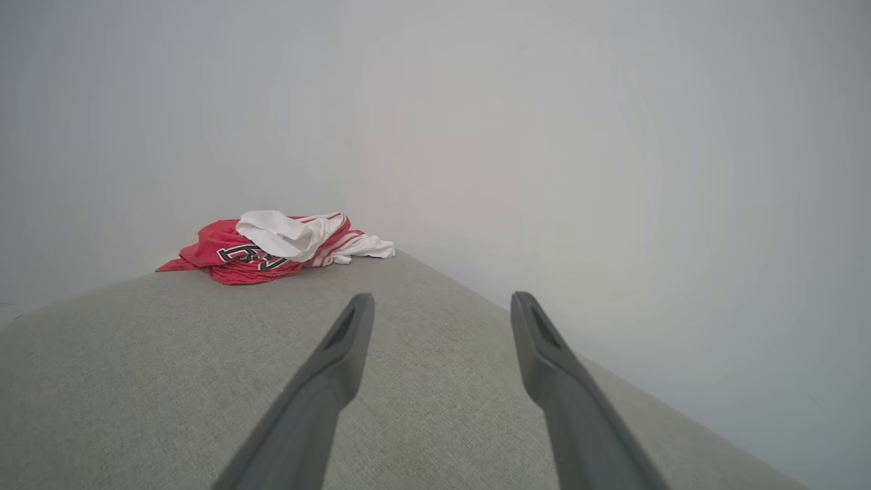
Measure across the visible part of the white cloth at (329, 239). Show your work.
Actual size ≈ 23.1 cm
Endpoints: (245, 237), (391, 241)
Apparent size = √((391 - 245)² + (241 - 237)²) = 146 px
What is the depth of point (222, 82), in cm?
76.6
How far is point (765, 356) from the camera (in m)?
0.380
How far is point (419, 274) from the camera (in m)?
0.525
